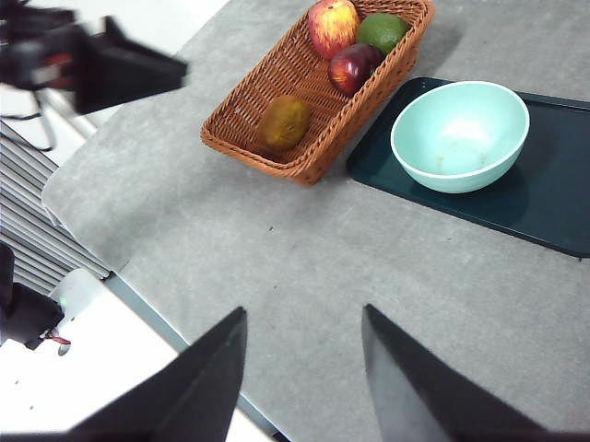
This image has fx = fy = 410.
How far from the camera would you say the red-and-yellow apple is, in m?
0.536 meters

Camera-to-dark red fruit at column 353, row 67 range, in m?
0.488 meters

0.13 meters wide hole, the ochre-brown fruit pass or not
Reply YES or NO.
YES

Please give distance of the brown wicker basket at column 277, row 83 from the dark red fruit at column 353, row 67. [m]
0.132 meters

